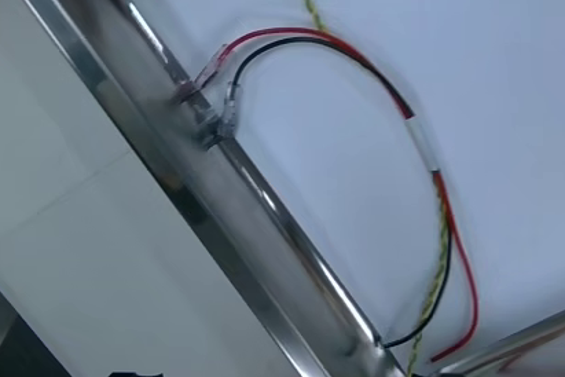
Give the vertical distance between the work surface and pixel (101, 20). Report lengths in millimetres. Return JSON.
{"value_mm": 21}
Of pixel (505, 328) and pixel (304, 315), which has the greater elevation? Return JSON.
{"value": "pixel (304, 315)"}
